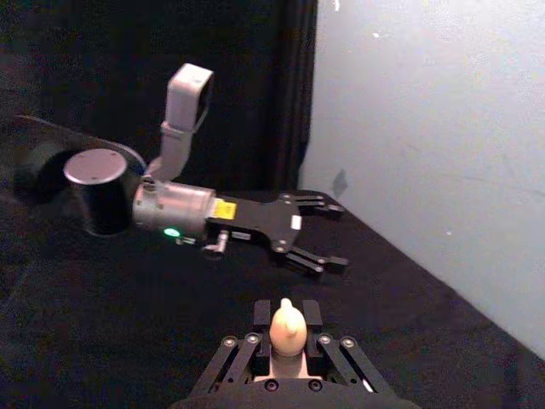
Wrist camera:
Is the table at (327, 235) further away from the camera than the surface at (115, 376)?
Yes.

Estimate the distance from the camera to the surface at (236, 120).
92.9 cm.

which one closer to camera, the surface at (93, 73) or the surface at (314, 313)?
The surface at (314, 313).

